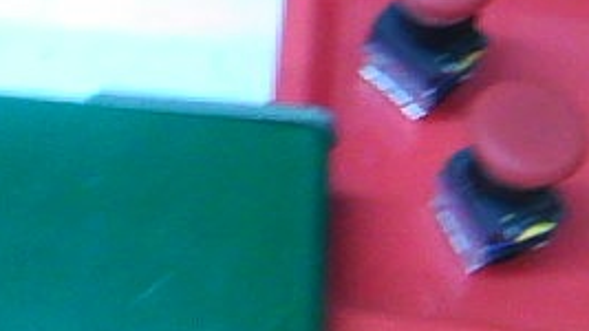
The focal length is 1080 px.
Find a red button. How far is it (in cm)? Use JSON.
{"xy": [528, 126], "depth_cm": 34.2}
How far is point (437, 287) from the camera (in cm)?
39.4
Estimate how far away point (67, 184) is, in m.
0.34
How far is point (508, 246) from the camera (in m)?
0.38
